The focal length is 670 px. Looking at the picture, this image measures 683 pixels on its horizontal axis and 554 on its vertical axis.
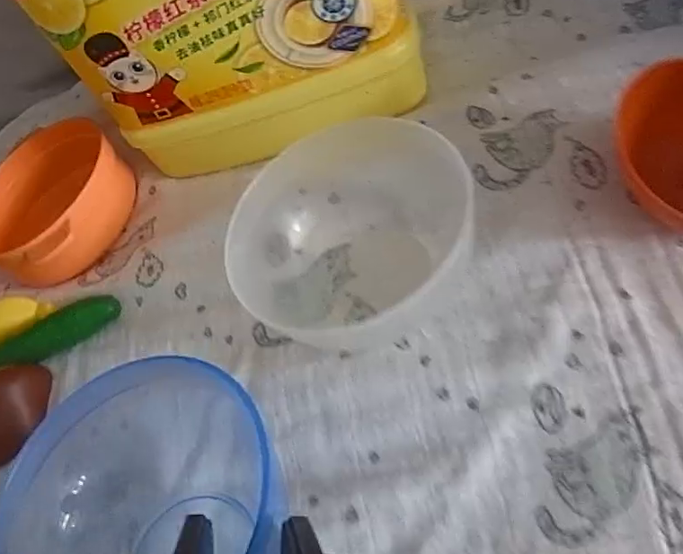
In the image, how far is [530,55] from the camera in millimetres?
295

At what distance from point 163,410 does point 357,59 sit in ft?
0.567

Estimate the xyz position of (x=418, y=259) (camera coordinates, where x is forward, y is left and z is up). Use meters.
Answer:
(0.254, -0.029, 0.007)

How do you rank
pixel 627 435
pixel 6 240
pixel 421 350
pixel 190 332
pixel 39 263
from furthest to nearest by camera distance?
1. pixel 6 240
2. pixel 39 263
3. pixel 190 332
4. pixel 421 350
5. pixel 627 435

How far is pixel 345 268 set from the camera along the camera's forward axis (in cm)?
26.4

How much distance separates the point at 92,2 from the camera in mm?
240

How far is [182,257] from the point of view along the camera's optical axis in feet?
0.970

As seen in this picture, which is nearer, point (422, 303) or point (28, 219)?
point (422, 303)

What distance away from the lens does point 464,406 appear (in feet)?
0.715

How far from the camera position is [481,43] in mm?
310

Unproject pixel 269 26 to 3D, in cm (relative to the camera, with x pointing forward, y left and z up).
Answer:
(25.7, 2.6, 10.2)

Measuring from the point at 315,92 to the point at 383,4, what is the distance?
0.050 metres

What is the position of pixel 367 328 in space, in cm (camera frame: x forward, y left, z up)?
(21.0, -0.8, -1.6)

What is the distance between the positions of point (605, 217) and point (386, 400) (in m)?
0.107

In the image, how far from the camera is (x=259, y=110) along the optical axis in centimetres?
29.0

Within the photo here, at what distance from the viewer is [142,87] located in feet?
0.913

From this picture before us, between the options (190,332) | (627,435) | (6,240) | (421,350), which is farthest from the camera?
(6,240)

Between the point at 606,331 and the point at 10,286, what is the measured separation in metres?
0.296

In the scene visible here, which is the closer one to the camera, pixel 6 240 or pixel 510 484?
pixel 510 484

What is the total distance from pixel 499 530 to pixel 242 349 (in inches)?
4.81

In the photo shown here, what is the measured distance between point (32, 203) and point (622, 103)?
311mm

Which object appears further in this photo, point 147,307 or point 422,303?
point 147,307

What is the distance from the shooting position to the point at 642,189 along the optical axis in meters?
0.205
